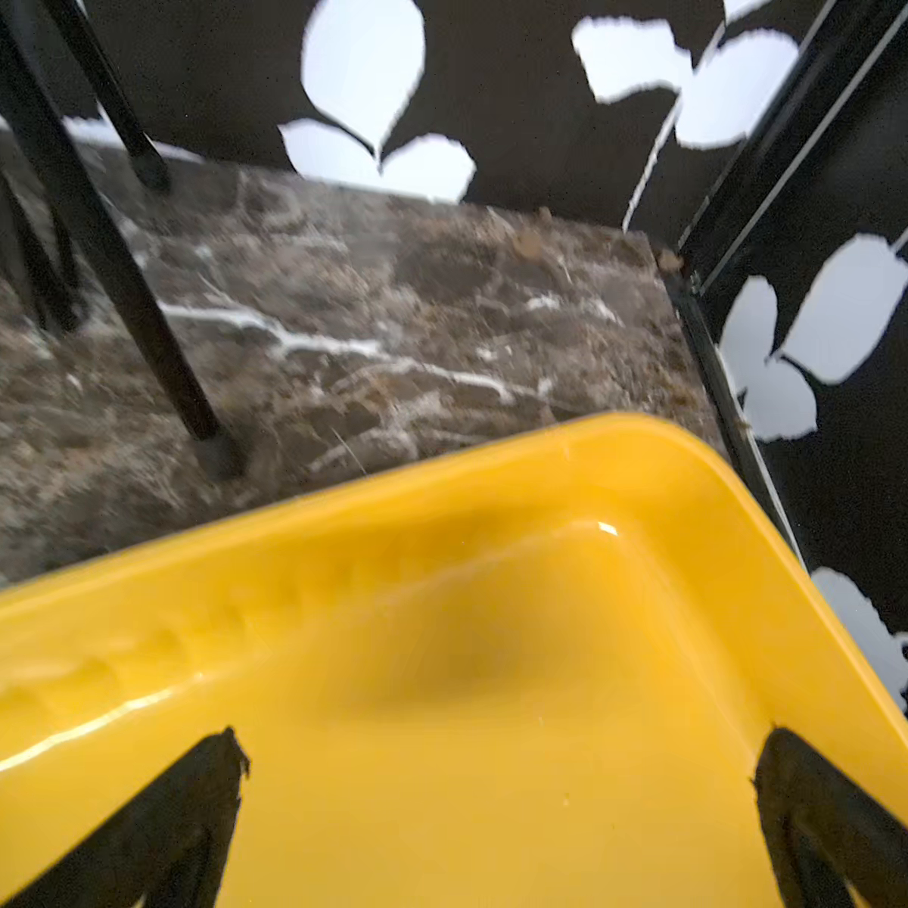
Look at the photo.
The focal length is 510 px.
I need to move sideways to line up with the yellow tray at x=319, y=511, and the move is 5.7 centimetres left.
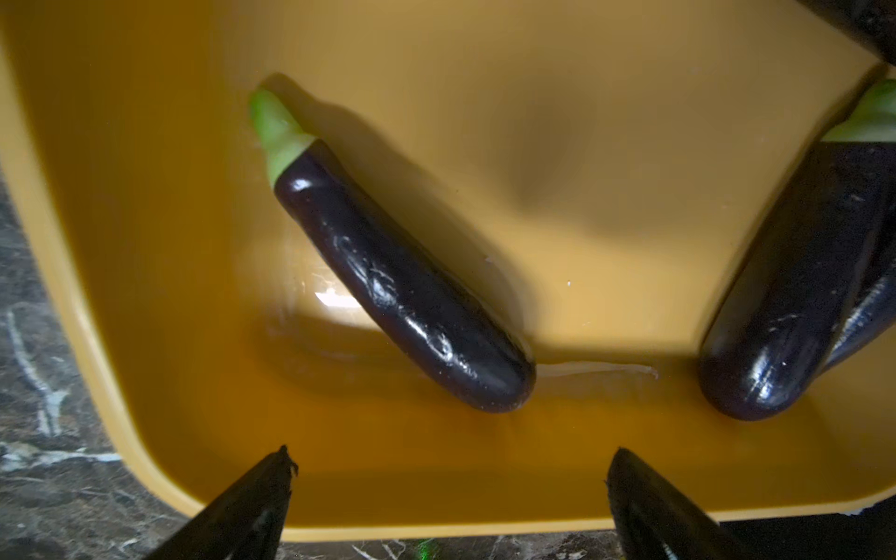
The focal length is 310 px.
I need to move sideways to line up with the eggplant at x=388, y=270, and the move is 2.2 centimetres left.
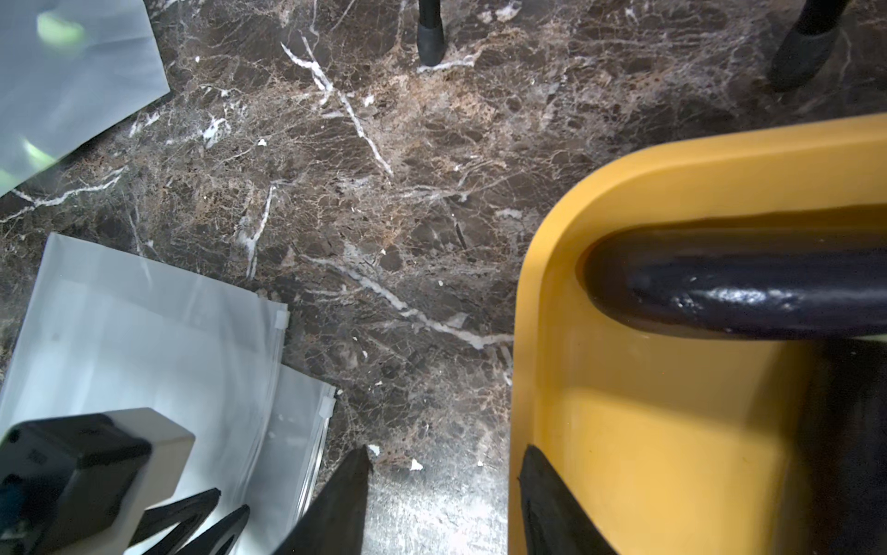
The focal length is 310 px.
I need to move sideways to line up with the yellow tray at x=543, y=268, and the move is 3.6 centimetres right.
